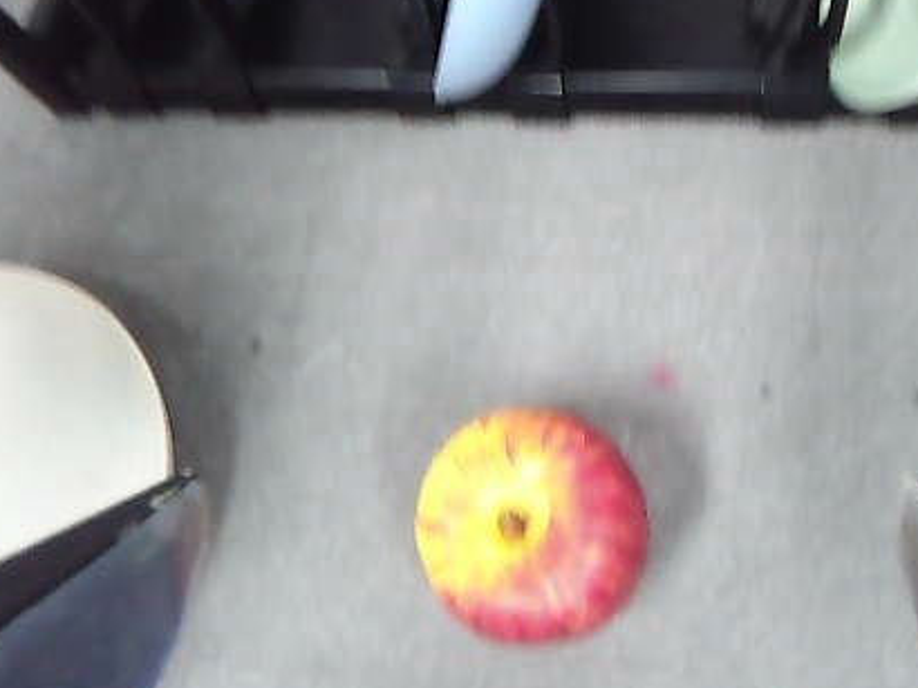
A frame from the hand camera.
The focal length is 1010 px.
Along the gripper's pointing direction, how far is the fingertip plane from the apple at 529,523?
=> 13.5 cm.
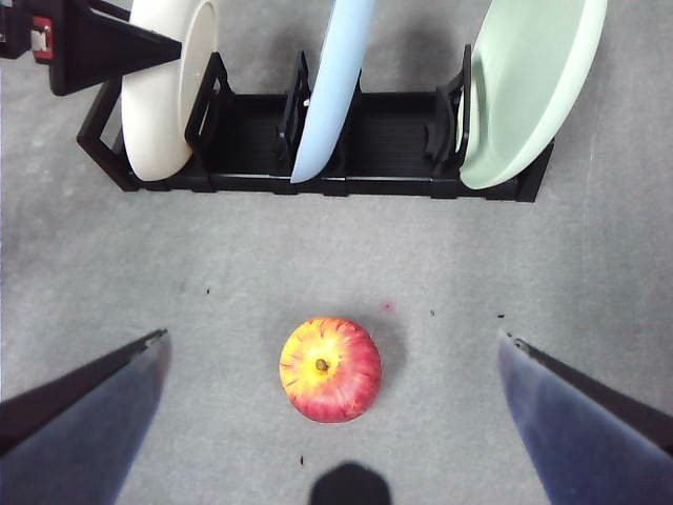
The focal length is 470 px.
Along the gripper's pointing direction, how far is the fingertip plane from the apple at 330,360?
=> 15.3 cm.
